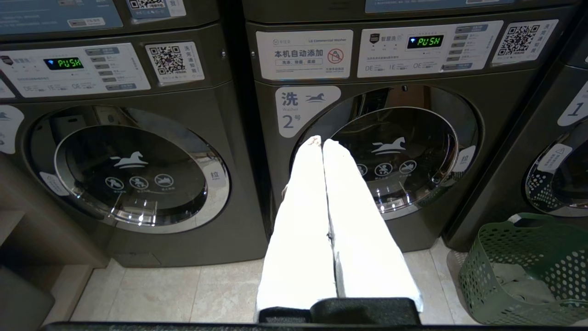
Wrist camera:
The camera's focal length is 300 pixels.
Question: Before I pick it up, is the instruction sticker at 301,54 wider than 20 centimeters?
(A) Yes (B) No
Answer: B

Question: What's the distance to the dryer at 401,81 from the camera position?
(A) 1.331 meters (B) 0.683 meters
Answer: B

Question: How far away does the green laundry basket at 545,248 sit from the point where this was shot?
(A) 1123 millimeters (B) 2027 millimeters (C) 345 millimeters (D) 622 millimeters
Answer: A

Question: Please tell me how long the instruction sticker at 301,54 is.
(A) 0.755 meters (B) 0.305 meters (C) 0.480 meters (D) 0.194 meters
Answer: D

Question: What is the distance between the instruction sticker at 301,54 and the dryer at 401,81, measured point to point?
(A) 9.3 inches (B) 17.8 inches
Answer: A

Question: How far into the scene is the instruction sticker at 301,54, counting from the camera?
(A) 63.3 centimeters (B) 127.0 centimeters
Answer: A

